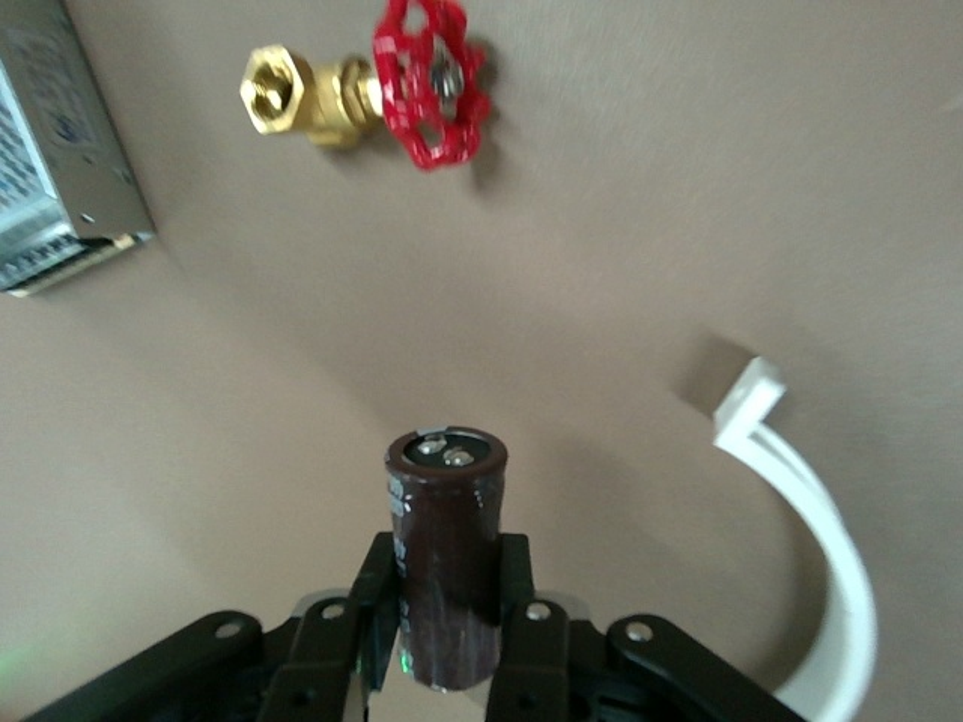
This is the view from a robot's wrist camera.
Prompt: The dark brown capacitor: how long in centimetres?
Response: 6.4cm.

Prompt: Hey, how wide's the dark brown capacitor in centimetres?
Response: 2.4cm.

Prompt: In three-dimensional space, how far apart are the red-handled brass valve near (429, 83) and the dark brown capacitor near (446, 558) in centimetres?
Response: 13.0cm.

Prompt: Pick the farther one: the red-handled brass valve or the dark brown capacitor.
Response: The red-handled brass valve.

